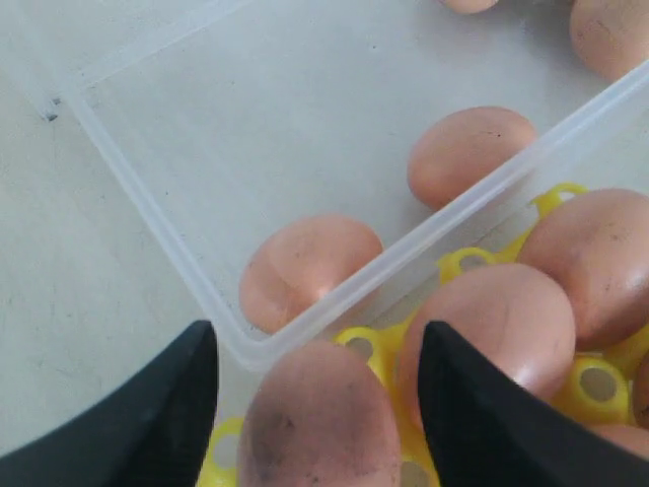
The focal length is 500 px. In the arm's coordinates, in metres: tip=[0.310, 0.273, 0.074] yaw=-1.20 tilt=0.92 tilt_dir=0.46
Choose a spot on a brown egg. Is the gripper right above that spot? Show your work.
Brown egg: pixel (320, 423)
Where the gripper would land: (325, 371)
Offset right in the picture ~ -0.001 m
Offset up in the picture ~ -0.014 m
Picture right, in the arm's axes = (cos(yaw), sin(yaw)) = (cos(-1.20), sin(-1.20)) = (0.362, -0.932)
Picture up, in the arm's axes = (-sin(yaw), cos(yaw)) = (0.932, 0.362)
Move = offset right * picture right + offset up * picture up = -0.001 * (0.362, -0.932) + (-0.014) * (0.932, 0.362) = (-0.013, -0.004) m
Target = tip + move = (0.310, 0.273) + (-0.013, -0.004) = (0.297, 0.269) m
Length of the move = sqrt((-0.013)**2 + (-0.004)**2) = 0.014 m
Lined up (within 0.02 m)? 0.014 < 0.02, so yes
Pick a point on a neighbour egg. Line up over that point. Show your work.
Neighbour egg: pixel (314, 253)
Where the gripper would land: (325, 371)
Offset right in the picture ~ -0.006 m
Offset up in the picture ~ 0.050 m
Picture right, in the arm's axes = (cos(yaw), sin(yaw)) = (cos(-1.20), sin(-1.20)) = (0.362, -0.932)
Picture up, in the arm's axes = (-sin(yaw), cos(yaw)) = (0.932, 0.362)
Move = offset right * picture right + offset up * picture up = -0.006 * (0.362, -0.932) + 0.050 * (0.932, 0.362) = (0.044, 0.024) m
Target = tip + move = (0.310, 0.273) + (0.044, 0.024) = (0.354, 0.297) m
Length of the move = sqrt(0.044**2 + 0.024**2) = 0.050 m
Lined up before the move (within 0.02 m)? 0.050 >= 0.02, so no
